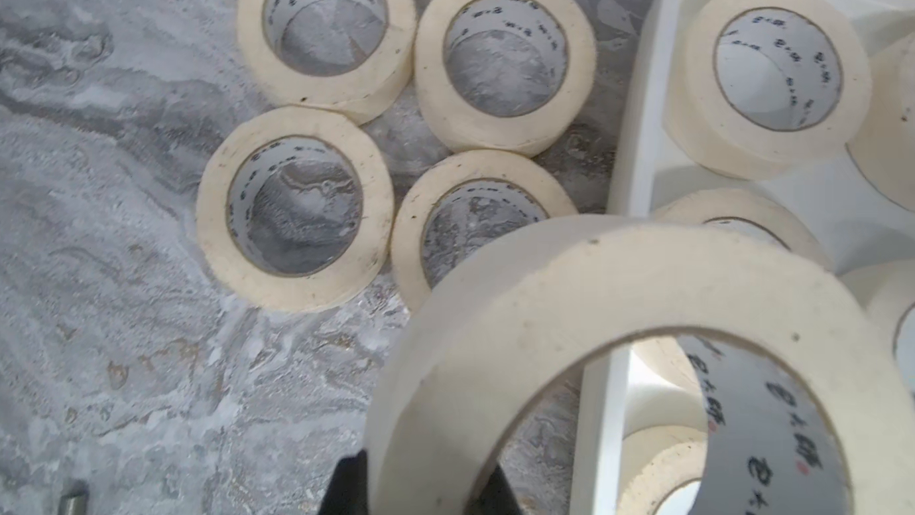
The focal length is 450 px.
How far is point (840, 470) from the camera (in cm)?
8.9
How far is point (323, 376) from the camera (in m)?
0.278
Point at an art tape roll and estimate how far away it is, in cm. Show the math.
Pixel: (508, 0)
Edge pixels: (415, 54), (595, 67)
Size in the image = sqrt((595 - 415)**2 + (67 - 54)**2) = 180 px
Physical size ~ 11.3 cm
Distance = focal length * physical size / size in the image = 450 * 11.3 / 180 = 28.2 cm
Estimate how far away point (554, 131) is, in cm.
27.3
